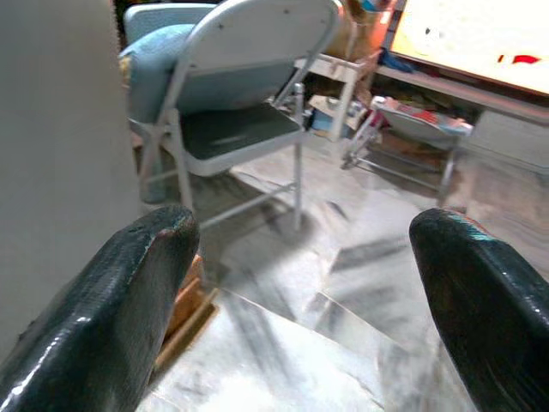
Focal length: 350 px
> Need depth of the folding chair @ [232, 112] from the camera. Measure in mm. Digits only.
959
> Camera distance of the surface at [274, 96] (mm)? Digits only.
1038
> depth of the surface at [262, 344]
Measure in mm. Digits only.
871
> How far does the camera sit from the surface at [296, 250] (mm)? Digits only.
1129
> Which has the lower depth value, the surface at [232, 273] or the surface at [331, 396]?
surface at [331, 396]
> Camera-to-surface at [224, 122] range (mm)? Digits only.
912
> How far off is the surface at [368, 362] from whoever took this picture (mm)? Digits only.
878
